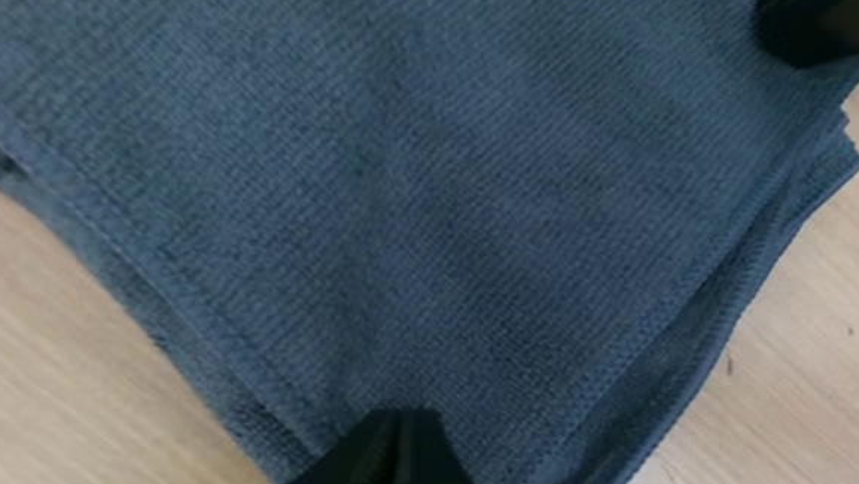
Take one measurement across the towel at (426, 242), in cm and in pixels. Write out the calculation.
Real size ≈ 18.4 cm
Endpoints: (64, 242), (789, 242)
Size in pixels = 789 - 64 = 725 px
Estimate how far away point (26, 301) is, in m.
0.134
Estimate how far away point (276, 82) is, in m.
0.124
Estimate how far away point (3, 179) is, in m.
0.129
